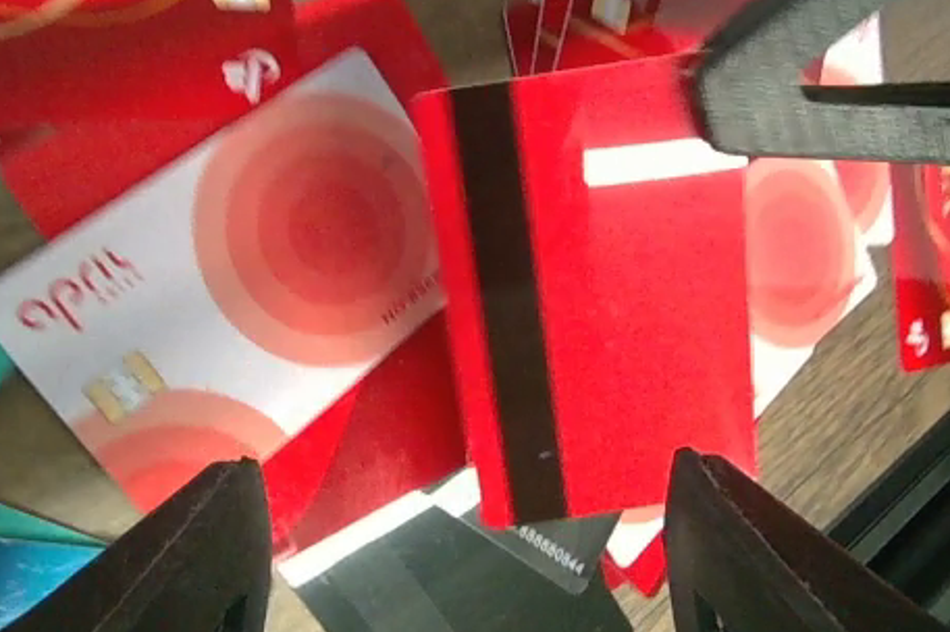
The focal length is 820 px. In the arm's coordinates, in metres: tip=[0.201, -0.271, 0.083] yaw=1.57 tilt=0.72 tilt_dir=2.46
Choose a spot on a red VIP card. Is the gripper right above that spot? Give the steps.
Red VIP card: at (583, 196)
Where the gripper would land: (292, 422)
Gap right in the picture ≈ 0.036 m
Gap up in the picture ≈ 0.040 m
Picture right, in the arm's axes = (cos(yaw), sin(yaw)) = (cos(1.57), sin(1.57)) = (0.001, 1.000)
Picture up, in the arm's axes = (-sin(yaw), cos(yaw)) = (-1.000, 0.001)
Move = gap right × picture right + gap up × picture up = 0.036 × (0.001, 1.000) + 0.040 × (-1.000, 0.001) = (-0.040, 0.036) m
Goal = tip + move = (0.201, -0.271) + (-0.040, 0.036) = (0.161, -0.235) m
Length of the move = √((-0.040)² + 0.036²) = 0.054 m
Lined up (within 0.02 m)? 0.054 ≥ 0.02, so no
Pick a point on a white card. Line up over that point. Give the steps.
White card: at (194, 325)
Where the gripper would land: (292, 422)
Gap right in the picture ≈ -0.018 m
Gap up in the picture ≈ 0.019 m
Picture right, in the arm's axes = (cos(yaw), sin(yaw)) = (cos(1.57), sin(1.57)) = (0.001, 1.000)
Picture up, in the arm's axes = (-sin(yaw), cos(yaw)) = (-1.000, 0.001)
Move = gap right × picture right + gap up × picture up = -0.018 × (0.001, 1.000) + 0.019 × (-1.000, 0.001) = (-0.019, -0.018) m
Goal = tip + move = (0.201, -0.271) + (-0.019, -0.018) = (0.182, -0.289) m
Length of the move = √((-0.019)² + (-0.018)²) = 0.026 m
Lined up before moving (within 0.02 m)? 0.026 ≥ 0.02, so no
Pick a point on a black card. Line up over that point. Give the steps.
Black card: at (439, 618)
Where the gripper would land: (292, 422)
Gap right in the picture ≈ 0.033 m
Gap up in the picture ≈ -0.044 m
Picture right, in the arm's axes = (cos(yaw), sin(yaw)) = (cos(1.57), sin(1.57)) = (0.001, 1.000)
Picture up, in the arm's axes = (-sin(yaw), cos(yaw)) = (-1.000, 0.001)
Move = gap right × picture right + gap up × picture up = 0.033 × (0.001, 1.000) + (-0.044) × (-1.000, 0.001) = (0.044, 0.033) m
Goal = tip + move = (0.201, -0.271) + (0.044, 0.033) = (0.245, -0.238) m
Length of the move = √(0.044² + 0.033²) = 0.055 m
Lined up before moving (within 0.02 m)? 0.055 ≥ 0.02, so no
